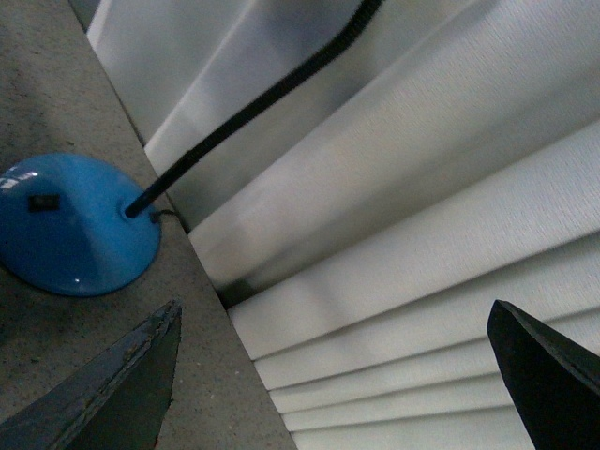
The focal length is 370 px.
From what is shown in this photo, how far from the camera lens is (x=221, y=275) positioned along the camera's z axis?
41.3 cm

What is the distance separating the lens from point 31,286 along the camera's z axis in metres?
0.293

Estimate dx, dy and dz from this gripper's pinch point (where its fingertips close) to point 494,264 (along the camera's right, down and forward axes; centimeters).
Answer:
(10.9, -0.1, 12.2)

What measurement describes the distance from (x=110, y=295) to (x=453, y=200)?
297 mm

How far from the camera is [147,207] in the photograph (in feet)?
1.218

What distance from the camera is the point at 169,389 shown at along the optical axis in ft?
0.300

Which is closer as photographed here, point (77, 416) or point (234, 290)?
point (77, 416)

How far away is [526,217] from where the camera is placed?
208mm

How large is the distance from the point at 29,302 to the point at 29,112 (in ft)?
0.618

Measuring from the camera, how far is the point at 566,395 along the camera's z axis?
75mm

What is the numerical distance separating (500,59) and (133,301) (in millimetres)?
340

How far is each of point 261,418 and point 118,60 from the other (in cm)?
44.1

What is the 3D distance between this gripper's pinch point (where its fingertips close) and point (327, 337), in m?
0.242

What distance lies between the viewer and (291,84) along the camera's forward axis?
224 mm

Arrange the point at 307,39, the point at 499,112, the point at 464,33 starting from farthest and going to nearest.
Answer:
the point at 307,39, the point at 499,112, the point at 464,33

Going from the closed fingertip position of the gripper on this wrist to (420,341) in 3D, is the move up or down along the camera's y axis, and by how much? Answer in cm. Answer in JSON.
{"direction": "down", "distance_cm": 5.8}

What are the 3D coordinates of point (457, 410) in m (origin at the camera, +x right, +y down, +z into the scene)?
(0.113, 0.131, 0.267)

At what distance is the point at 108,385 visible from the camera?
68mm

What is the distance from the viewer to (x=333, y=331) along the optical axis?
325 millimetres

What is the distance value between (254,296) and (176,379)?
114mm

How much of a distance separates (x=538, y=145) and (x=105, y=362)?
262 millimetres

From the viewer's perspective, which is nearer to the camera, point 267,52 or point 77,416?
point 77,416

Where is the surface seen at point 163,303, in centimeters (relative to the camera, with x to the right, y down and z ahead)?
(-13.4, 7.2, 36.4)

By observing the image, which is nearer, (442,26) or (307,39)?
(442,26)

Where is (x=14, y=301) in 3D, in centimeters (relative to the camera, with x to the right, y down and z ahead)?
(-21.8, 5.5, 28.1)

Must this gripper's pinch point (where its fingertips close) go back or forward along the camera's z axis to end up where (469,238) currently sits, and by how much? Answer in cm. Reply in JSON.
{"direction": "forward", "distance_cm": 12.9}

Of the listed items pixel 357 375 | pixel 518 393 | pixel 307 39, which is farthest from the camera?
pixel 357 375
